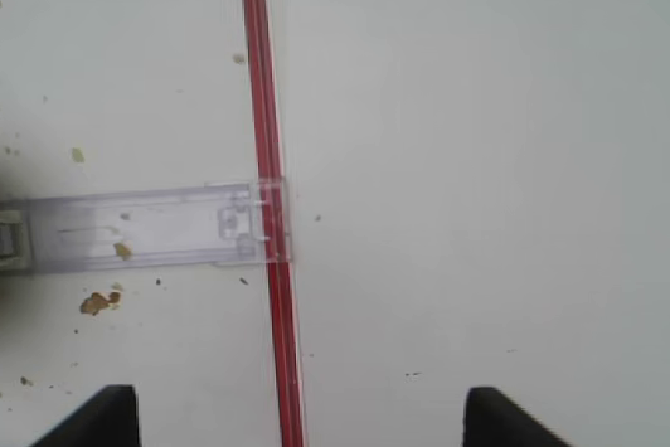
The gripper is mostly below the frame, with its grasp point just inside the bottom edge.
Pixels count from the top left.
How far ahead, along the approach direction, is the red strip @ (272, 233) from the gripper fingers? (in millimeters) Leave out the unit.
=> 166
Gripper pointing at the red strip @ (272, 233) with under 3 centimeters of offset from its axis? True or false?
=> True.
